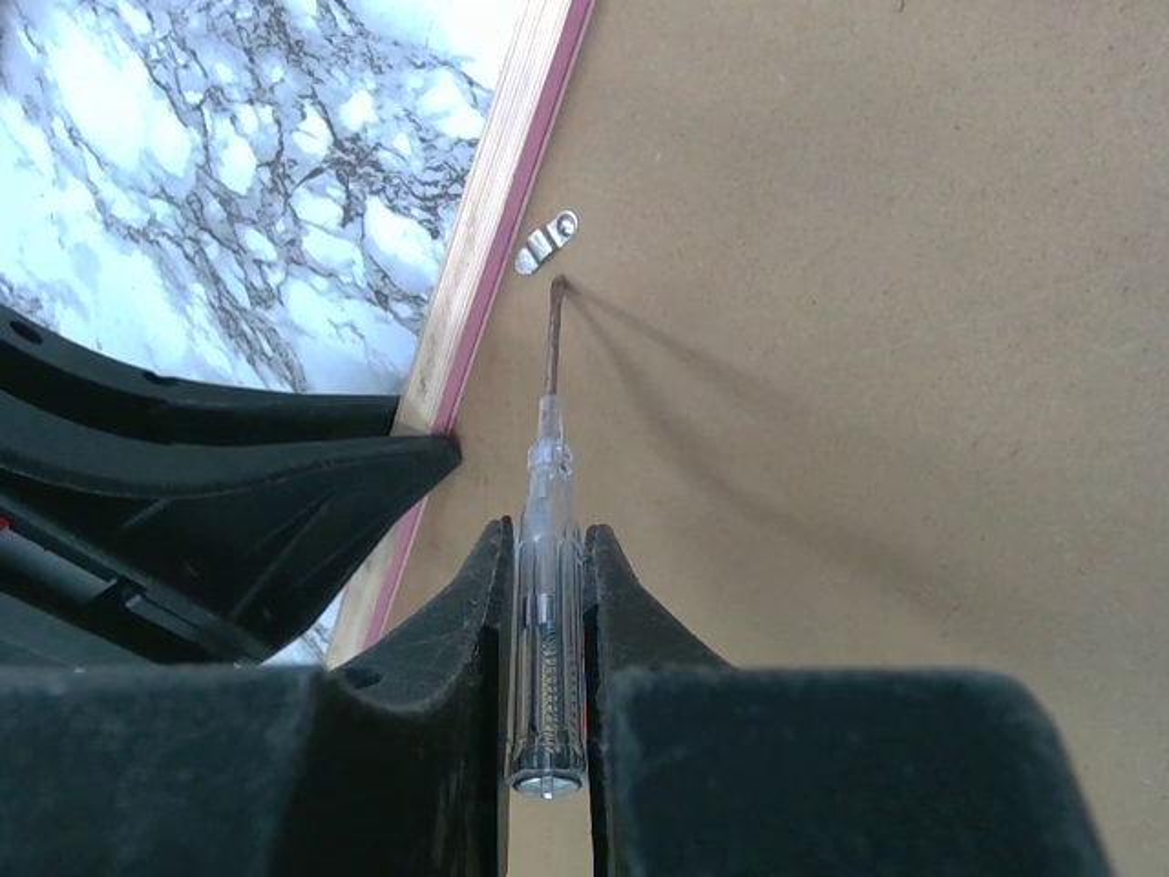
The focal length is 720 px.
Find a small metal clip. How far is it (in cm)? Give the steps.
Pixel: (558, 232)
Endpoints: (516, 267), (575, 215)
Size in pixels = √((575 - 516)² + (267 - 215)²) = 79 px
Actual size ≈ 2.3 cm
Depth = focal length · actual size / size in pixels = 720 · 2.3 / 79 = 21.0 cm
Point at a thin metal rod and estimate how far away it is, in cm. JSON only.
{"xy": [558, 282], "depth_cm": 20.4}
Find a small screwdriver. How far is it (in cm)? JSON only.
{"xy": [545, 759], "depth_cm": 9.7}
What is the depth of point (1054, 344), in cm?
14.8
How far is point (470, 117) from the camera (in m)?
0.22
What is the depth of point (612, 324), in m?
0.20
